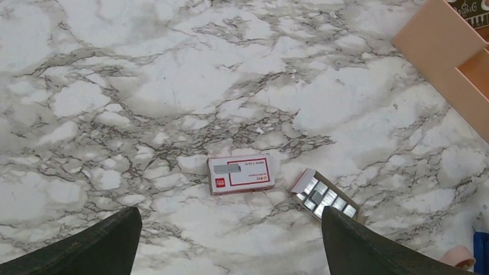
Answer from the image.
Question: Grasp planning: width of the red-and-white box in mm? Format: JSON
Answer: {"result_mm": 37}

